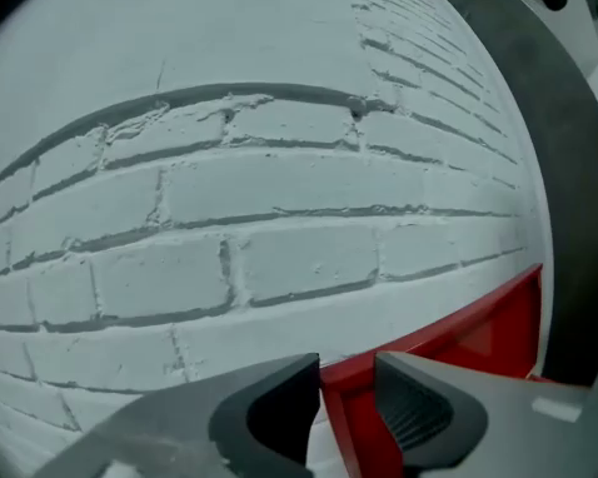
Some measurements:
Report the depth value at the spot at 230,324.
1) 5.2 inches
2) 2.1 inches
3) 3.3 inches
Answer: 1
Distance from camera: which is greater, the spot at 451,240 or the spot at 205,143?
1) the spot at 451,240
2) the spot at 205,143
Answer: 1
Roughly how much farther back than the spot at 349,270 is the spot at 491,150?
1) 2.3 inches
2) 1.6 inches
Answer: 1
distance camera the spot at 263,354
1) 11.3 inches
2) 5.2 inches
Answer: 2
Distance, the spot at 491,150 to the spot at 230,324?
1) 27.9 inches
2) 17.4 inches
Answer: 2
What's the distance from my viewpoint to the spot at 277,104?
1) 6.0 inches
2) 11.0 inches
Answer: 1
